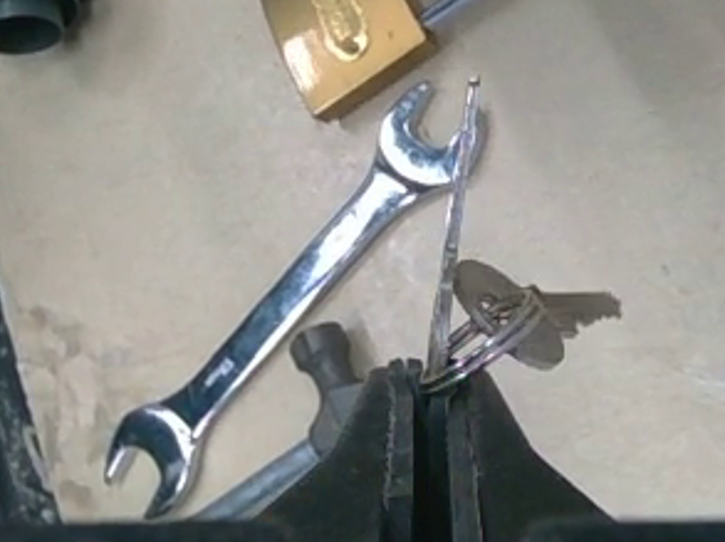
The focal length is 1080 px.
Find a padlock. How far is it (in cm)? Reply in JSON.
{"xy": [355, 28], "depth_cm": 33.4}
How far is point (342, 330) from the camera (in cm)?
33.2
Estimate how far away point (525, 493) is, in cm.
9.2
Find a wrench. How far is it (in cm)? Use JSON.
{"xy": [164, 429], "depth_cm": 34.8}
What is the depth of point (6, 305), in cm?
39.8
